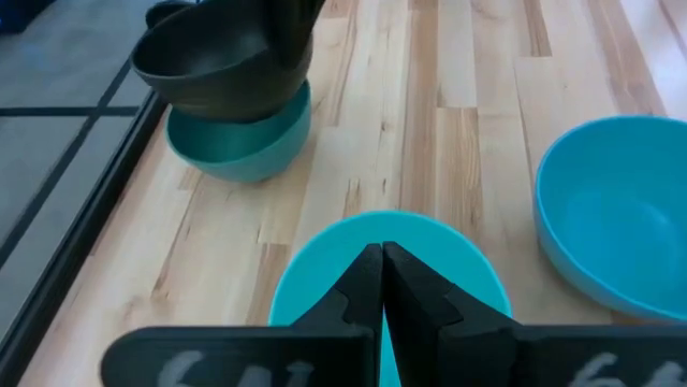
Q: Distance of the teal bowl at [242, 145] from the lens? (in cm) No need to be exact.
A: It's about 39 centimeters away.
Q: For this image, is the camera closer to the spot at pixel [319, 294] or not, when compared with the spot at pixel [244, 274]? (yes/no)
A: yes
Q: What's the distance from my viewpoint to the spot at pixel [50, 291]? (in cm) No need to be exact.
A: The camera is 34 centimeters from the spot at pixel [50, 291].
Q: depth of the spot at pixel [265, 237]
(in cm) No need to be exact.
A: Approximately 34 centimeters.
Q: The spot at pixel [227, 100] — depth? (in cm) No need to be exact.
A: Its depth is about 26 centimeters.
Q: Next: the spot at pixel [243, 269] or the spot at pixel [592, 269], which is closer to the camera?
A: The spot at pixel [592, 269], I think.
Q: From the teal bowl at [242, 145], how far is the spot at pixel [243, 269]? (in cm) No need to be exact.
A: About 14 centimeters.
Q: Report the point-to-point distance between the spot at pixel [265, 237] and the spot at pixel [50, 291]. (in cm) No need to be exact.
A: ~22 centimeters
